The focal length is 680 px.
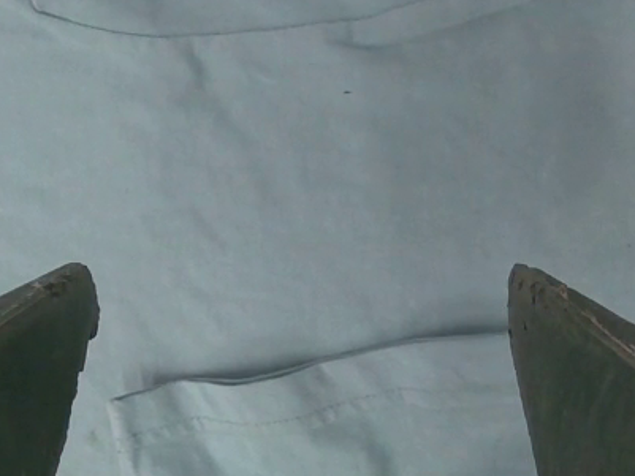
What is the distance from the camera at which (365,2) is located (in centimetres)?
23.6

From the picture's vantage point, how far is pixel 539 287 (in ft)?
0.414

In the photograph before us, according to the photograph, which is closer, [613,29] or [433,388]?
[613,29]

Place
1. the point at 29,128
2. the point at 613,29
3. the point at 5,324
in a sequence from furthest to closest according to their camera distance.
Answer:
the point at 29,128
the point at 613,29
the point at 5,324

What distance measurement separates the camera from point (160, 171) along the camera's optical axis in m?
0.272

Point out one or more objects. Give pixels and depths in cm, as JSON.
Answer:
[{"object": "folded-in sleeve", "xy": [320, 457], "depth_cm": 27.6}]

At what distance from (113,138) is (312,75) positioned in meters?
0.088

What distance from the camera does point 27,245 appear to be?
29.7 cm

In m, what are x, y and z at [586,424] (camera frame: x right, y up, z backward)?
(0.040, -0.028, -0.103)

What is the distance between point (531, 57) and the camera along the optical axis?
22.4cm

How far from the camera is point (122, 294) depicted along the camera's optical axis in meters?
0.288

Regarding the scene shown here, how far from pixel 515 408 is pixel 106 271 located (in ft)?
0.565

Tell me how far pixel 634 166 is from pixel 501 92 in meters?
0.050

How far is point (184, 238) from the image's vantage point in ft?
0.900

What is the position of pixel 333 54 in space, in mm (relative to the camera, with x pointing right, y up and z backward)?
(6, 67, -243)

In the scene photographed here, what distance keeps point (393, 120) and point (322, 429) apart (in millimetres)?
124

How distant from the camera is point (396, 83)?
0.239 meters

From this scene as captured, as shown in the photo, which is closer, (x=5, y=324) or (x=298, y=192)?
(x=5, y=324)
